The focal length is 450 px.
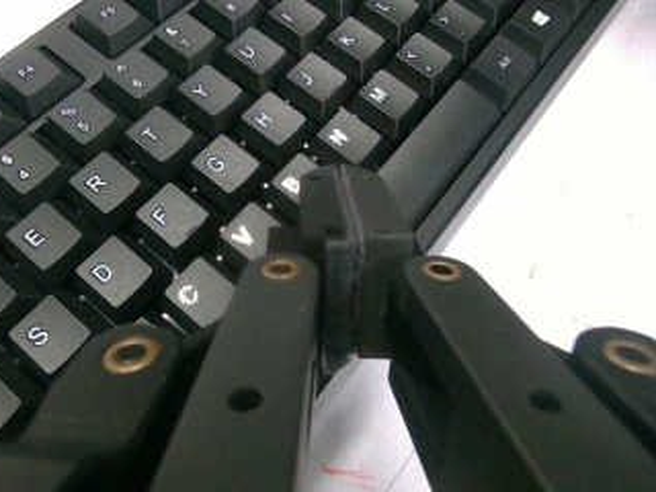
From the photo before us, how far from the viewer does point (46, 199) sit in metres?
0.11

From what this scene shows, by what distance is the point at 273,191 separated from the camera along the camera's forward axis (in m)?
0.12

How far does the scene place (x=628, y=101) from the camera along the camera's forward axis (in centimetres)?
15.9

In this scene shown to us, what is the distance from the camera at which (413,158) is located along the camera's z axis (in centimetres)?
12.2

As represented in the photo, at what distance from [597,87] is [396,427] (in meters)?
0.14

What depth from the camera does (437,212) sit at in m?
0.12

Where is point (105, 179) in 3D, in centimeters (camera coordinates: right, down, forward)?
(-5.7, -1.7, 11.0)

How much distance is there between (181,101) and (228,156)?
0.077 ft

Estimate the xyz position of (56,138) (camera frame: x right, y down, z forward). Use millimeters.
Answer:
(-73, -29, 115)

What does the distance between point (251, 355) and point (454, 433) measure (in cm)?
2.8

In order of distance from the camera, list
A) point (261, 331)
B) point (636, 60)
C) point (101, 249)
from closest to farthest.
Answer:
point (261, 331) < point (101, 249) < point (636, 60)

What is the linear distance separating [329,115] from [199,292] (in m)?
0.06

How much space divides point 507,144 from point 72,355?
0.13 metres

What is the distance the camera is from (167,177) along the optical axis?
115mm

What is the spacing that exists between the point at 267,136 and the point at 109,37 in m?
0.06

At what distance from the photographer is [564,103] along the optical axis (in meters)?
0.16

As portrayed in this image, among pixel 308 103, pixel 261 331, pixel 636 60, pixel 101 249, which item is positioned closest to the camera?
pixel 261 331

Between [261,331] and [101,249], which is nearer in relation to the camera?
[261,331]

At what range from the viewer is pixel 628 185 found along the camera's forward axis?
0.14 m

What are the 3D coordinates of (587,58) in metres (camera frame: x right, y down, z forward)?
(0.094, -0.068, 0.166)

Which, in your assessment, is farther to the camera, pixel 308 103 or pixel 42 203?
pixel 308 103

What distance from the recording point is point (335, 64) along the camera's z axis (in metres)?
0.14

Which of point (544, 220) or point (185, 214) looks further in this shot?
point (544, 220)
